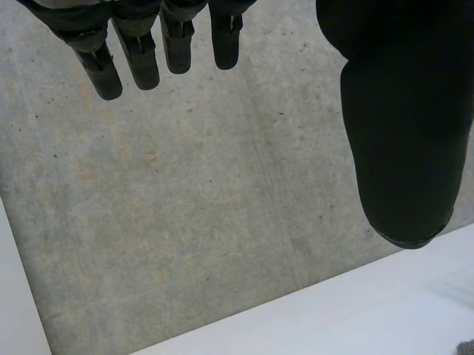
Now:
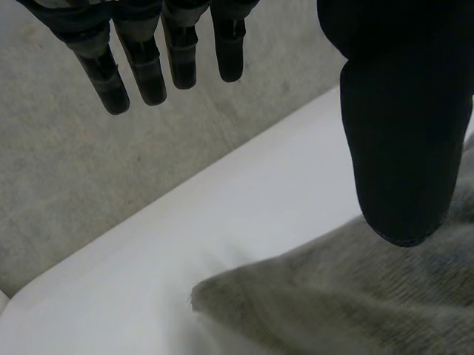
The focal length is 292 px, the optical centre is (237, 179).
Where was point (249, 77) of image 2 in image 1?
[332, 218]
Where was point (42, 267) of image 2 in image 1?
out of view
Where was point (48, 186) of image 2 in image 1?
[125, 287]
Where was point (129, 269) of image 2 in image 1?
out of view
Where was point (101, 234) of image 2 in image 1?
[154, 343]
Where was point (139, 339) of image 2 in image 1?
out of view
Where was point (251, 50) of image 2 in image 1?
[339, 194]
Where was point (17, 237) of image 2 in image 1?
[87, 327]
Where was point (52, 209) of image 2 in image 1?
[122, 309]
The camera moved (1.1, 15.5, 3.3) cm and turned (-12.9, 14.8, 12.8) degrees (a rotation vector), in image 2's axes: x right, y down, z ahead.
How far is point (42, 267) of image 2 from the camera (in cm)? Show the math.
Match in image 1: out of view, so can't triangulate
Depth by eye: about 59.7 cm
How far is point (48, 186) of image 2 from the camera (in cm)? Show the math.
Match in image 1: (125, 287)
Lens distortion: small
Without the rotation = (125, 287) rotated by (12.9, -14.8, -12.8) degrees = (62, 258)
Disparity in y = 258 - 186 = 72 px
Pixels from centre = 258 - 179 = 79 px
Depth = (focal length * move down - pixels from centre * move ahead) / disparity = (292 * 15.5 - 79 * 3.3) / 72 = (4526 - 260.7) / 72 = 4265.3 / 72 = 59.2 cm
